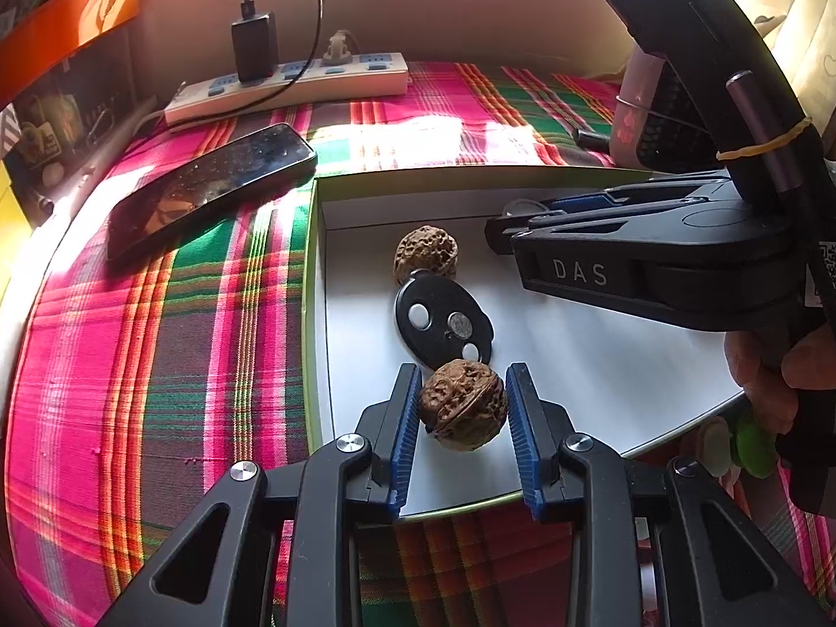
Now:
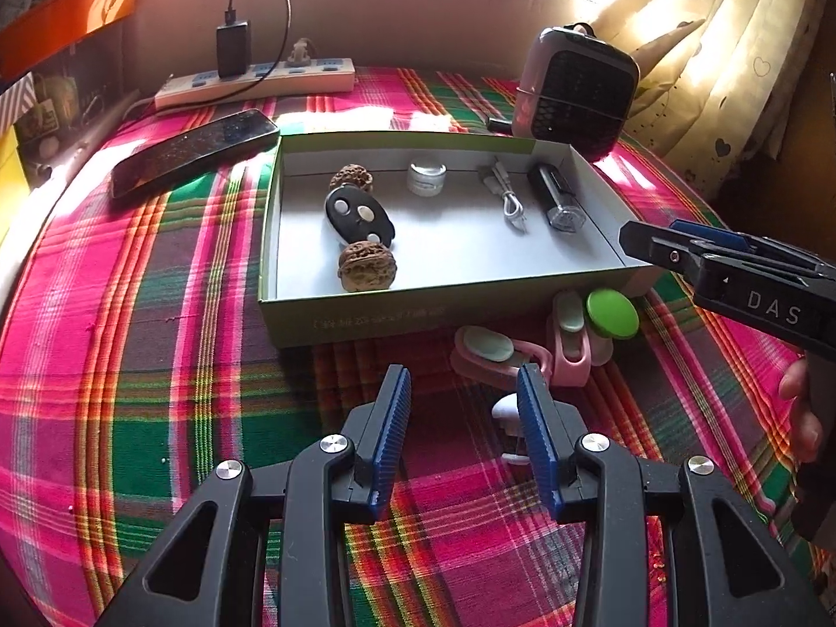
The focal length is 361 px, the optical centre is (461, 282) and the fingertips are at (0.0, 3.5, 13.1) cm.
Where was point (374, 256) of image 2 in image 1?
[479, 390]
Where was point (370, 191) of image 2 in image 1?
[455, 272]
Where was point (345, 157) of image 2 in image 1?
[408, 203]
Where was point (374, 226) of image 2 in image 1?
[471, 338]
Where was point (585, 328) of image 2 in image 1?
[730, 470]
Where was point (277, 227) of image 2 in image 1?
[323, 323]
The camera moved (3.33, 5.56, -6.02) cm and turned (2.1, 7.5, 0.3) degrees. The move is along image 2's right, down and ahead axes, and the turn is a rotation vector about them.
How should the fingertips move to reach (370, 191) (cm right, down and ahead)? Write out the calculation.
Same point in image 1: (455, 272)
Lens distortion: small
Without the rotation = (455, 272) rotated by (-2.1, -7.5, -0.3) degrees = (407, 285)
Parallax in y = 285 − 191 = 94 px
Pixels from centre = 285 − 282 = 3 px
Depth = (focal length × move down − pixels from centre × move ahead) ÷ parallax = (361 × 5.56 − 3 × (-6.02)) ÷ 94 = (2007.16 − (-18.06)) ÷ 94 = 2025.22 ÷ 94 = 21.5 cm
Right of the camera ≈ -5.7 cm
Down from the camera ≈ -5.7 cm
From the fingertips = (right, down, depth) − fingertips = (-5.7, -5.7, 21.5) − (0.0, 3.5, 13.1) = (-5.7, -9.2, 8.4) cm
If I closed now, would that point be between the fingertips? no
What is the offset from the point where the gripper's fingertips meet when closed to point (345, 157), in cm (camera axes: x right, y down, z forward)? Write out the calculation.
Same point in image 1: (408, 203)
Lens distortion: too large to triangulate
Estimated depth ≈ 23.6 cm
Right of the camera ≈ -8.3 cm
Down from the camera ≈ -8.9 cm
From the fingertips = (right, down, depth) − fingertips = (-8.3, -8.9, 23.6) − (0.0, 3.5, 13.1) = (-8.3, -12.4, 10.5) cm
If I closed now, would that point be between the fingertips? no
